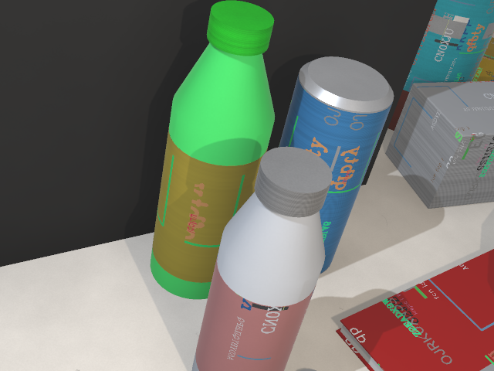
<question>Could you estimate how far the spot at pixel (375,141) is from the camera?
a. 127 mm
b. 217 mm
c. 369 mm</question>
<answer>c</answer>
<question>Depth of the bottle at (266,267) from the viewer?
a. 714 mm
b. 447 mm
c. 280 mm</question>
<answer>c</answer>
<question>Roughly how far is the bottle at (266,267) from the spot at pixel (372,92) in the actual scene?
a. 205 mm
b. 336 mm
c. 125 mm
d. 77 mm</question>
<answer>c</answer>
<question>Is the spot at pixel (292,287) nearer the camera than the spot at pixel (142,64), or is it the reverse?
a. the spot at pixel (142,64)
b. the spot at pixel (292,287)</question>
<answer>b</answer>
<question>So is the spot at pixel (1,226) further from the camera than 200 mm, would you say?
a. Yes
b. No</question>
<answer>a</answer>
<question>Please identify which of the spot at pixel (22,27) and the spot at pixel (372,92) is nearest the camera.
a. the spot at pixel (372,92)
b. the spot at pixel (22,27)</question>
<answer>b</answer>
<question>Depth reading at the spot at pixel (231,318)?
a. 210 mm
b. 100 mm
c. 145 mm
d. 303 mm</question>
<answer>d</answer>
